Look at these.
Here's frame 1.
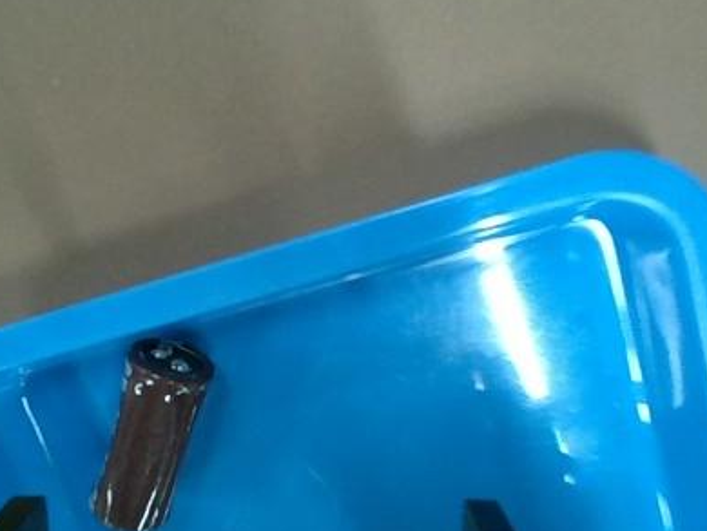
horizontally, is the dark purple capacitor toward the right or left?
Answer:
Left.
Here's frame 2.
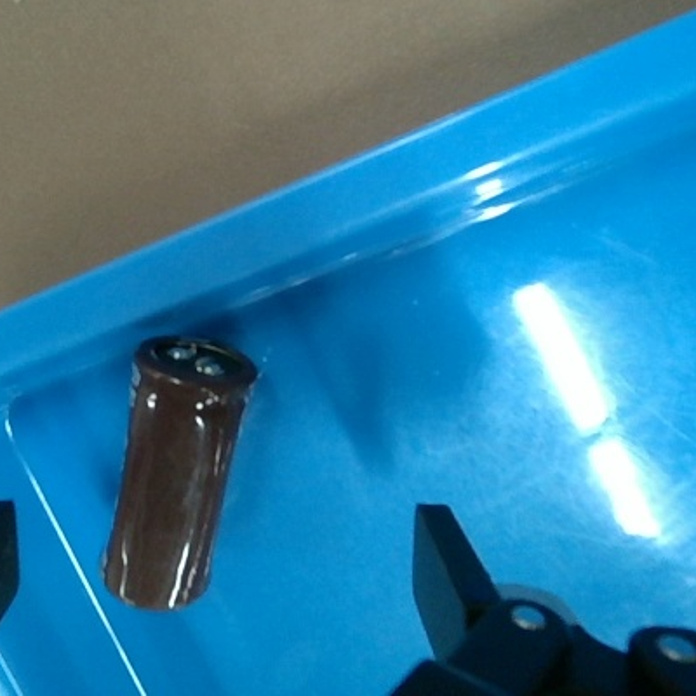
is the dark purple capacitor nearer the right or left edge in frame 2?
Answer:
Left.
